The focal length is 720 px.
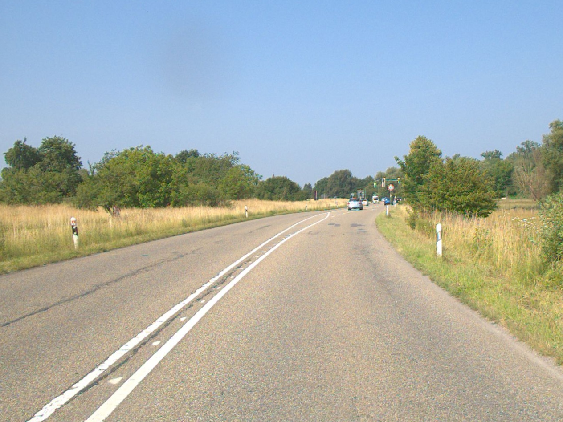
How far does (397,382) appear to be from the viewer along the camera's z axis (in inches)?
250

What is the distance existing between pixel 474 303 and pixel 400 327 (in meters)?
2.09

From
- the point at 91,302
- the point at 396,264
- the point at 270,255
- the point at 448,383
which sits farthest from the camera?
the point at 270,255

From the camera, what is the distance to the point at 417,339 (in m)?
8.33

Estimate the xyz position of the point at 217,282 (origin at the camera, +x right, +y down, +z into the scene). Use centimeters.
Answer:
(-121, 130, 1370)

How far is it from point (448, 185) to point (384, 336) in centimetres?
2800

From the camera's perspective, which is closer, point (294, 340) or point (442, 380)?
point (442, 380)

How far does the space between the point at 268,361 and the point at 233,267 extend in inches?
382

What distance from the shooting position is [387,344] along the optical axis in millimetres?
8000

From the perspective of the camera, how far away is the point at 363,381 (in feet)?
20.4

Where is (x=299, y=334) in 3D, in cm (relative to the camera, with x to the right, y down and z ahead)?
(22, 141, 861)

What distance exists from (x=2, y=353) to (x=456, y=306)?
6.75m

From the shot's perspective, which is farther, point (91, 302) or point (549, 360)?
point (91, 302)

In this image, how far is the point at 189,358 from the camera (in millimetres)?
7193

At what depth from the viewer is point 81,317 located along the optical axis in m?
9.56

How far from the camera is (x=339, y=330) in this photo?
8862mm

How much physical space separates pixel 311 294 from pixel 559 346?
5.44 metres

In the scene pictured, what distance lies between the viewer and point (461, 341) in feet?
27.1

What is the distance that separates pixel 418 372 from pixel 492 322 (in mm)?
3269

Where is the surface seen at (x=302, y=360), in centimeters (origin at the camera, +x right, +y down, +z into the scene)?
(21, 140, 710)

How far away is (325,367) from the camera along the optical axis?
6861 mm

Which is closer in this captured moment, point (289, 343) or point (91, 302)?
point (289, 343)

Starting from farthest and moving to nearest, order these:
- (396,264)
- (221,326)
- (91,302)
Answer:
(396,264) → (91,302) → (221,326)
